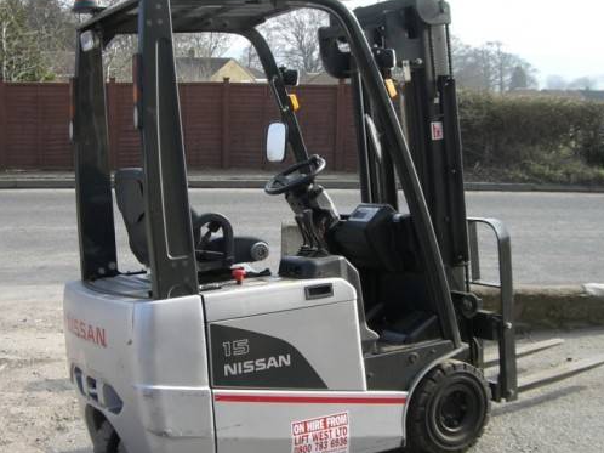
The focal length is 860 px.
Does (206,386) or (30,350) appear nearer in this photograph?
(206,386)

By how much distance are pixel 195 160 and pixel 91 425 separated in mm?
19557

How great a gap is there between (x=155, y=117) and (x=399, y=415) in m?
1.94

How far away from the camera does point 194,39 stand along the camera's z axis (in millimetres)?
34744

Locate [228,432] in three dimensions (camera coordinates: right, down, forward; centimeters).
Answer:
(-32, 91, 379)

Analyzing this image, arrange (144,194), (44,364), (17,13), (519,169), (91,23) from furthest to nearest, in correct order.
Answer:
1. (17,13)
2. (519,169)
3. (44,364)
4. (91,23)
5. (144,194)

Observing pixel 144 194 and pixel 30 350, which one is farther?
pixel 30 350

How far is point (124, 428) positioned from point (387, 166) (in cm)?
242

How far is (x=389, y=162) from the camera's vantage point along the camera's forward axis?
5.43 meters

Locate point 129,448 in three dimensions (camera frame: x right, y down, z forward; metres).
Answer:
(-0.78, 1.00, 3.86)

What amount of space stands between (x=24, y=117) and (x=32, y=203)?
25.9ft

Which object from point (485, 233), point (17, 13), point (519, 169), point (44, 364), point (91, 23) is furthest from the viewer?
point (17, 13)

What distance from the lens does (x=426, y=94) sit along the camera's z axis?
15.7 feet

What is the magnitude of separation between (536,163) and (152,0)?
18851mm

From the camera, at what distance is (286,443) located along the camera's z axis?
156 inches

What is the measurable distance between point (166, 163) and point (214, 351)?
831mm

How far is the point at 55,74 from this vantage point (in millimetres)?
29987

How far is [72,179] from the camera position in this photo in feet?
67.9

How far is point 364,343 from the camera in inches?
168

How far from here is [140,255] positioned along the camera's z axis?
4072 millimetres

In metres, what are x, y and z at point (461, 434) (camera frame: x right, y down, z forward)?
(0.84, 1.09, 4.56)

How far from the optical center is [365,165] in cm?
539

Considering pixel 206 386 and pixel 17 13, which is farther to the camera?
pixel 17 13
